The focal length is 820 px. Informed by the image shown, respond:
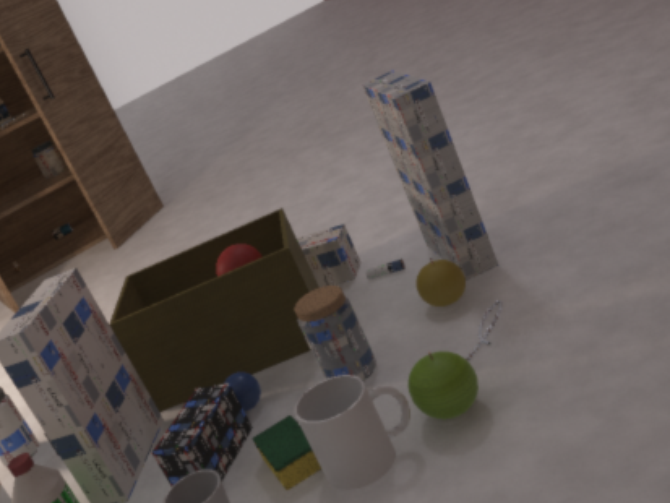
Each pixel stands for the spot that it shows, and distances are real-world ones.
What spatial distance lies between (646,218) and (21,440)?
3.372 ft

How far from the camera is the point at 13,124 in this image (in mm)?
2261

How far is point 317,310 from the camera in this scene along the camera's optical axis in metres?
1.087

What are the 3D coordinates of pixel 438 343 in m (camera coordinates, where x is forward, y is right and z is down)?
(1.149, 0.142, 0.127)

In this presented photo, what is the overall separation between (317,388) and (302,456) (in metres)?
0.084

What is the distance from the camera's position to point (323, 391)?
98.0cm

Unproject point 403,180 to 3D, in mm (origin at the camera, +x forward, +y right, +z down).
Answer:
(1389, 112, -117)

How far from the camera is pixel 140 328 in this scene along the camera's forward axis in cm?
123.1

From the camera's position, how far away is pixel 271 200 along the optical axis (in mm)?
2079

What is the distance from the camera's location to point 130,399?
1.180 meters

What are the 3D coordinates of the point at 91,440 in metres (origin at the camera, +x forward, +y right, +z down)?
(1.053, -0.320, 0.249)

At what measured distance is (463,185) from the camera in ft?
4.045

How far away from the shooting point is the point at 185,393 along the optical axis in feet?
4.192

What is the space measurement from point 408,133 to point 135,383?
545 mm

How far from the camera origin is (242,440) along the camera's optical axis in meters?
1.106
